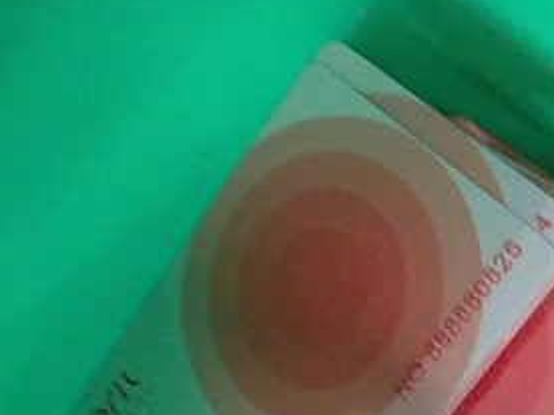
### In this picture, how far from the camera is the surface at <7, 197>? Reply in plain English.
The depth of the surface at <7, 197> is 90 mm.

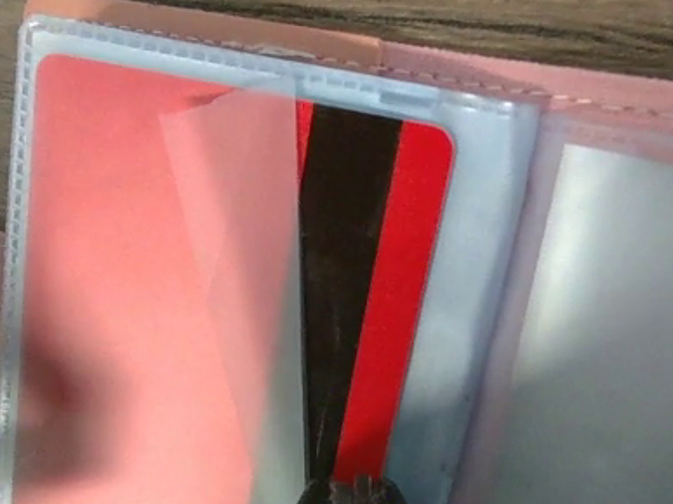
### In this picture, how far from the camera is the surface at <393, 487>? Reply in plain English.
The depth of the surface at <393, 487> is 86 mm.

